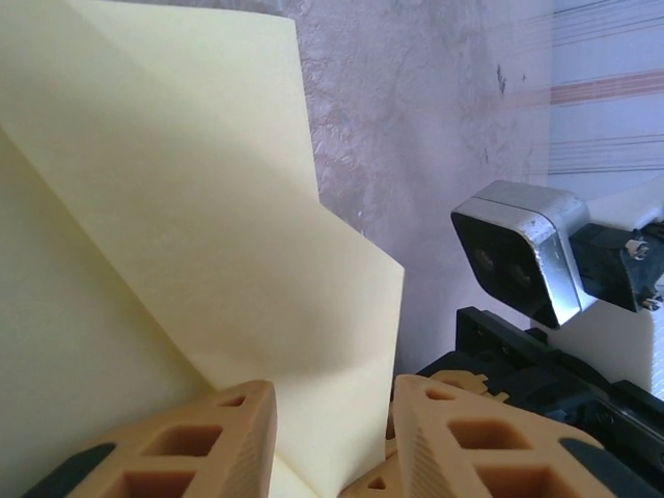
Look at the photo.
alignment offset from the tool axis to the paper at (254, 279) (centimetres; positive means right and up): [-2, +2]
